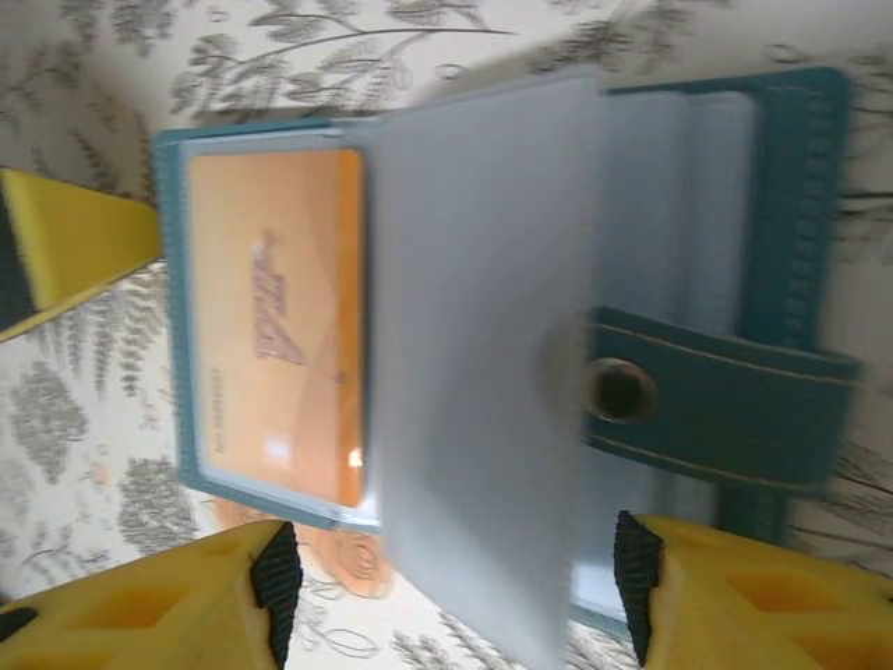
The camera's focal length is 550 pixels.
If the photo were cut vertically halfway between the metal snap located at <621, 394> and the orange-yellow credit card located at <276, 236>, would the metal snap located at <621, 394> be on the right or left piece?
Right.
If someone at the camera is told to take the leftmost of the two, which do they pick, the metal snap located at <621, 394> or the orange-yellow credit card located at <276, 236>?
The orange-yellow credit card.
